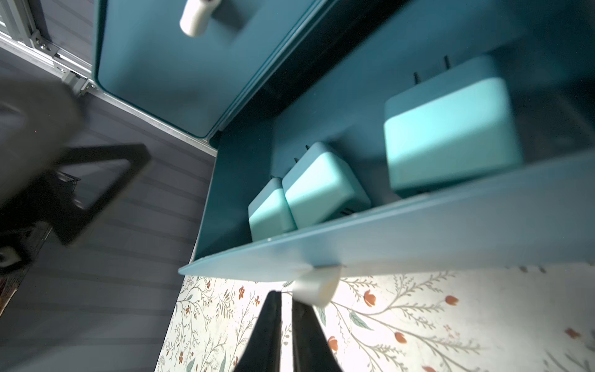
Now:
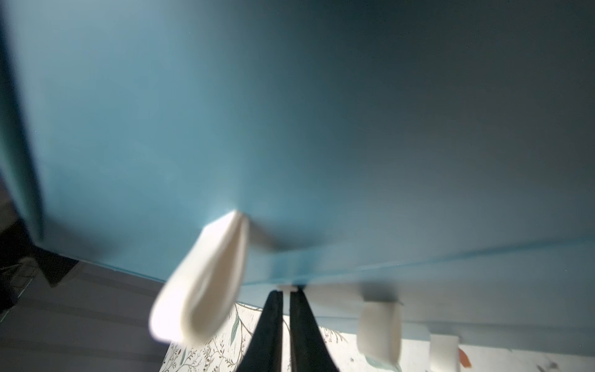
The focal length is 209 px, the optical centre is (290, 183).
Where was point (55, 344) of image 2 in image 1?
[89, 274]
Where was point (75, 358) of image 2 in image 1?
[108, 285]
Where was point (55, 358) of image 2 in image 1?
[91, 284]
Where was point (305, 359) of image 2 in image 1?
on the gripper
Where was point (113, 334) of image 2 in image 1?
[136, 267]
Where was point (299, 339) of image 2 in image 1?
on the gripper
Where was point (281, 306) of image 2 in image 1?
on the gripper
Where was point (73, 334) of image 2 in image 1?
[102, 267]
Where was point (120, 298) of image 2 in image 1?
[137, 239]
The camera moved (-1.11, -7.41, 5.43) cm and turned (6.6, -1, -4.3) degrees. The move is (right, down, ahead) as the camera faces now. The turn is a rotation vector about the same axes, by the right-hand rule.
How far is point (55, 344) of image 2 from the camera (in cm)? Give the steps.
In image 1: (89, 274)
Lens distortion: small, but non-square pixels can throw off triangulation
Depth by eye ≈ 38.0 cm
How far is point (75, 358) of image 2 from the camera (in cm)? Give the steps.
In image 1: (108, 285)
Lens distortion: small, but non-square pixels can throw off triangulation
Depth by eye ≈ 39.3 cm
